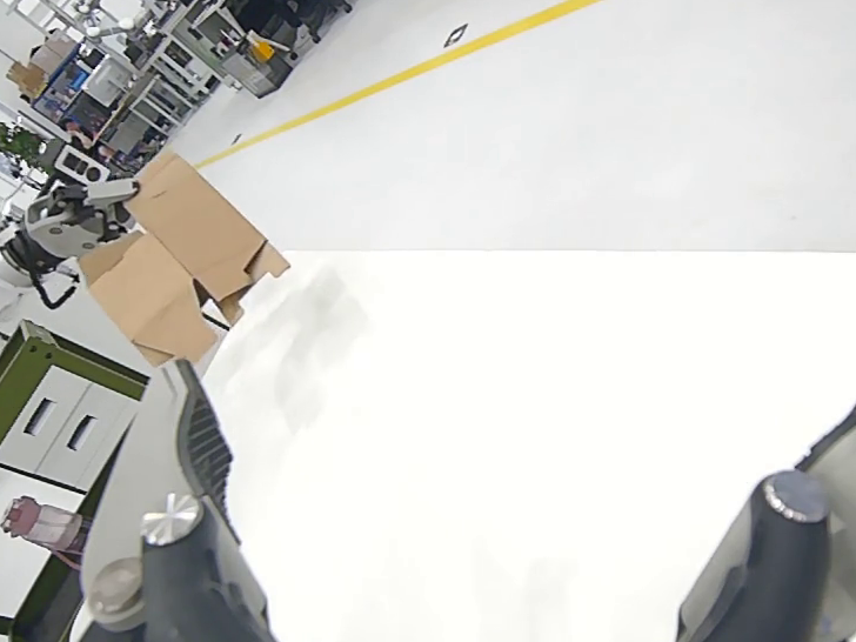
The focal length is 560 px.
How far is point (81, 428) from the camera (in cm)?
144.8
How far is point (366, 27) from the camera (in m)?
3.64
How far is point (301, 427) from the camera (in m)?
0.57
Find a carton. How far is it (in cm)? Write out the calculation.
Position in the image: (194, 245)
Edge pixels: (116, 323), (231, 204)
Apparent size = sqrt((231 - 116)^2 + (323 - 204)^2) = 165 px
Physical size: about 16.2 cm
Distance = focal length * physical size / apparent size = 560 * 16.2 / 165 = 55.0 cm
